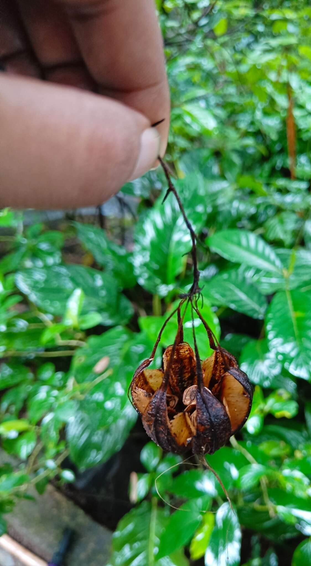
I need the actual distance from the thin stem located at x=188, y=226 to the brown seed capsule located at x=192, y=399, not the on-screen one. Round it.
That's roughly 4 centimetres.

Does a 1 centimetre opening suffice to grasp the brown seed capsule across its width?
no

what is distance of the brown seed capsule to the camera
Round it.
The depth is 8 centimetres.

